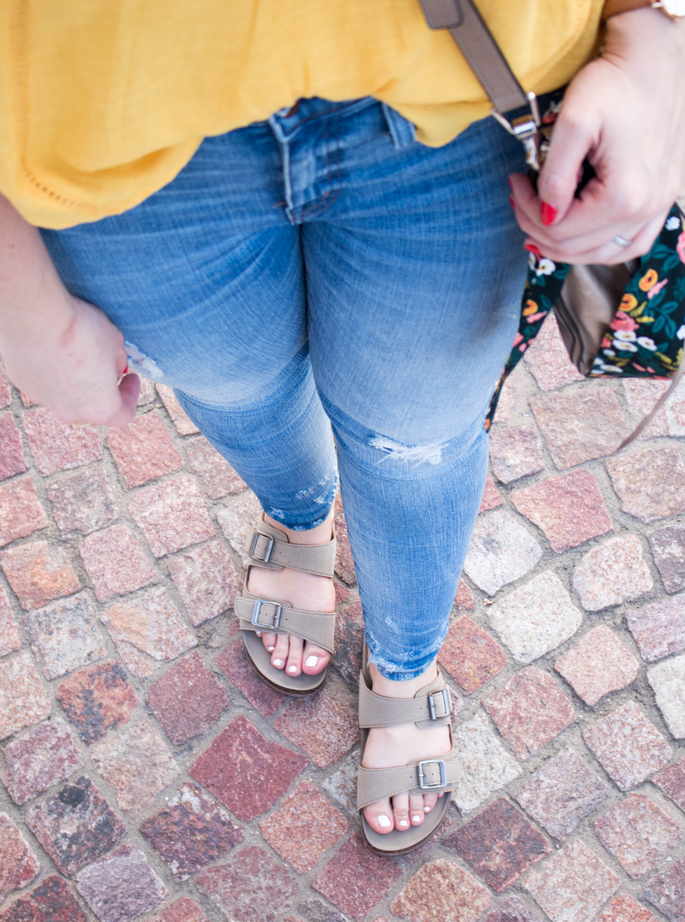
Looking at this photo, would you say the tan suede sandal @ <410, 773> is nearer to the camera than point <41, 565>? yes
Looking at this photo, what's the depth of the sandal strap @ <286, 620>? (in inches) Round it. 37 inches
is the blue jeans @ <333, 333> more distant from the lens than the pink paving stone @ <246, 770> no
Distance of point <654, 345> from the lens? (in inches) Round it. 22 inches
please estimate depth for point <72, 36>
(in inches) Round it. 18 inches
Tell me how far into the scene point <139, 95> sits, measured from the camera. (in inches) Round it. 19 inches
